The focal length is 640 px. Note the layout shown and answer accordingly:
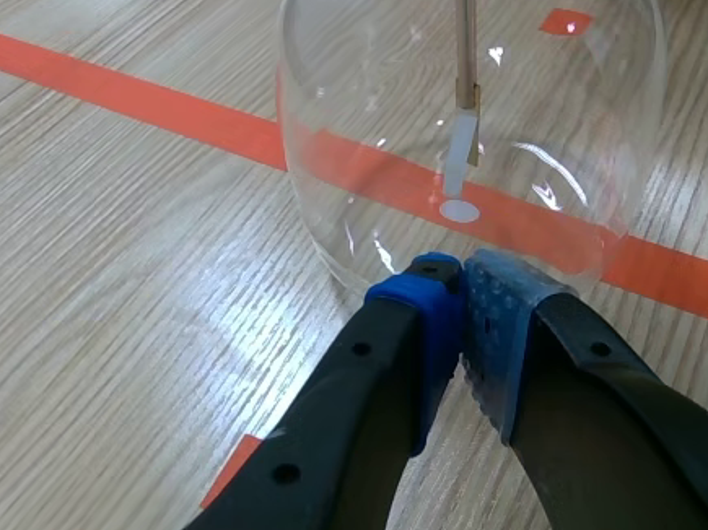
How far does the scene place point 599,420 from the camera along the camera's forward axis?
9.6cm

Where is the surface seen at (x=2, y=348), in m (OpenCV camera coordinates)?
(-0.100, 0.024, 0.191)

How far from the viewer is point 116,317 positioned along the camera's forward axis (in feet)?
0.63

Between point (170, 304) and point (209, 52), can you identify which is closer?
point (170, 304)

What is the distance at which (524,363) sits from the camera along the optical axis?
0.397 feet

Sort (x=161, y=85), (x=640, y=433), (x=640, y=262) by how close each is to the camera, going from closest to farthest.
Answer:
(x=640, y=433) → (x=640, y=262) → (x=161, y=85)

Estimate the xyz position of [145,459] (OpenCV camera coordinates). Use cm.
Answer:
(-5.1, 4.8, 16.4)

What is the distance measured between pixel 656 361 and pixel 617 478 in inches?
3.05

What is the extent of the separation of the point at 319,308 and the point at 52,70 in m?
0.17

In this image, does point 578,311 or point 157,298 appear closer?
point 578,311

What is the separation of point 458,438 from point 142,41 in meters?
0.22

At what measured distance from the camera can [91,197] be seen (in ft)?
0.74

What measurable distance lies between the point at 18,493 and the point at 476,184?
149 mm

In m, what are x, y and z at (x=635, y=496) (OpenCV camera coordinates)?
(0.040, 0.033, 0.088)

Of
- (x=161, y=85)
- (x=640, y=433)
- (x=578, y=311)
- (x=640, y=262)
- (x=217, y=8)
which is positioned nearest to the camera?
(x=640, y=433)

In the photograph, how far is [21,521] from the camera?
15.9cm

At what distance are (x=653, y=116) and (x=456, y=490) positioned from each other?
0.15 metres

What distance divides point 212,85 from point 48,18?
0.347 ft

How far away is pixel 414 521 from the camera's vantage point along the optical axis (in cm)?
14.5

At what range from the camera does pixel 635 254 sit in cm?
18.0

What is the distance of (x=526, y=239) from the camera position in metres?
0.19

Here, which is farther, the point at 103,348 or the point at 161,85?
the point at 161,85

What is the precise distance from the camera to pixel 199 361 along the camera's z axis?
7.03 inches
